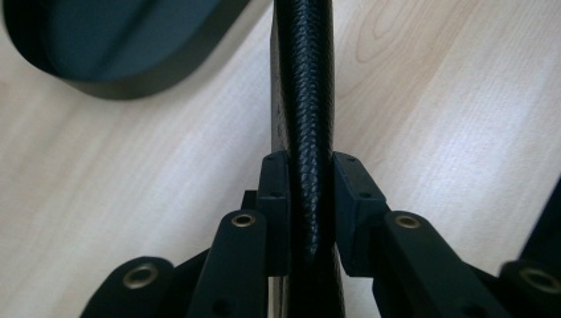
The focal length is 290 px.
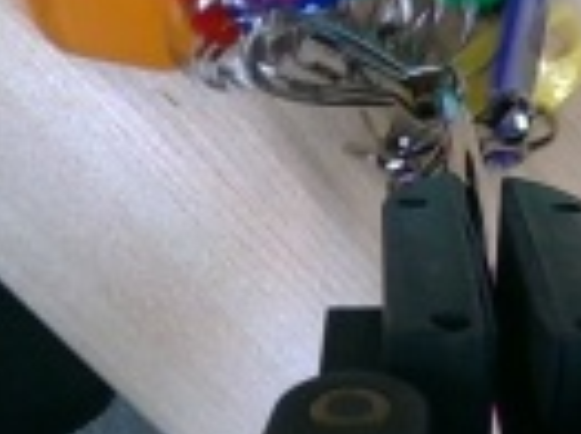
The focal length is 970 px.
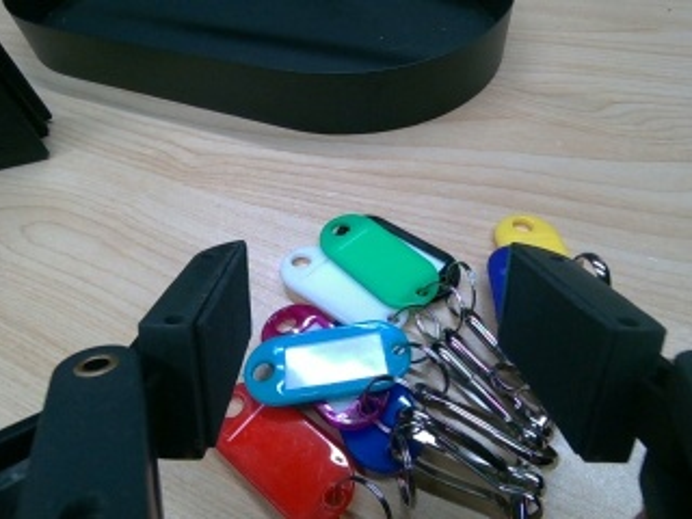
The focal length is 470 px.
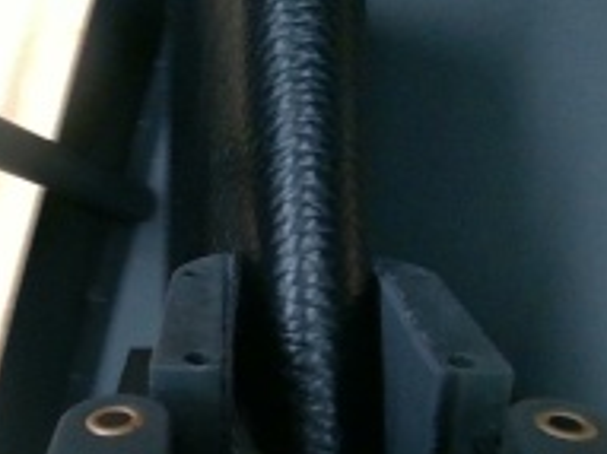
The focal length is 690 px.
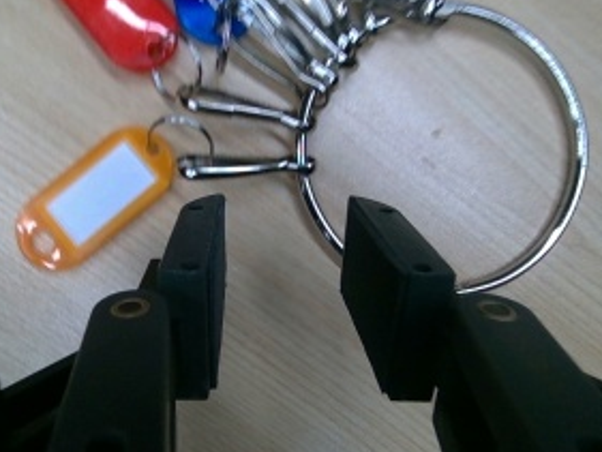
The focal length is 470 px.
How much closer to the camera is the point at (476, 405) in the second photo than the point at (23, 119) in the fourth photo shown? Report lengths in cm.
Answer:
16.8 cm
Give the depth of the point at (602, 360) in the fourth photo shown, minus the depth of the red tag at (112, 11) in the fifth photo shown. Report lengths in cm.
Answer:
2.5 cm
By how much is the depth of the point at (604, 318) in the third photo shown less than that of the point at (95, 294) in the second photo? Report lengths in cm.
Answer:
14.3 cm
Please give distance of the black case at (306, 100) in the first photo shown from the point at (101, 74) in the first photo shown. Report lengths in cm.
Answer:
18.6 cm
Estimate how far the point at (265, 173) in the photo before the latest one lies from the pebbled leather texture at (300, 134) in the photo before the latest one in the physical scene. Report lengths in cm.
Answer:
0.8 cm
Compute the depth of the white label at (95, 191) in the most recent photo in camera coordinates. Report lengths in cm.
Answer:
11.8 cm
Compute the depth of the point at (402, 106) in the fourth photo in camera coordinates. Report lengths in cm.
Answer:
17.6 cm
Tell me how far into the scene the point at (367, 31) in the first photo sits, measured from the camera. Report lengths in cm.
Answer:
20.0 cm
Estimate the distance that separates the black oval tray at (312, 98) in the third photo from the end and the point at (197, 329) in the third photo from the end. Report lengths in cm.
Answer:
14.9 cm
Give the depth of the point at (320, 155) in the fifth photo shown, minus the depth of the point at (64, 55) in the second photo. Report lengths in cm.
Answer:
-6.4 cm
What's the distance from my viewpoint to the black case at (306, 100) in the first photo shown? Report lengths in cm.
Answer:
9.8 cm
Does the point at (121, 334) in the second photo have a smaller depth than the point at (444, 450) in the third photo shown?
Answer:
No
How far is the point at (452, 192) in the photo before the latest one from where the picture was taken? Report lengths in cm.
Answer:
16.5 cm
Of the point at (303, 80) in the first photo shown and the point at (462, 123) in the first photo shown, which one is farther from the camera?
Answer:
The point at (462, 123) in the first photo shown
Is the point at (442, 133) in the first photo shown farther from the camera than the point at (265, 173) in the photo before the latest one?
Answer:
Yes
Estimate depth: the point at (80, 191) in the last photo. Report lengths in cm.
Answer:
11.8 cm
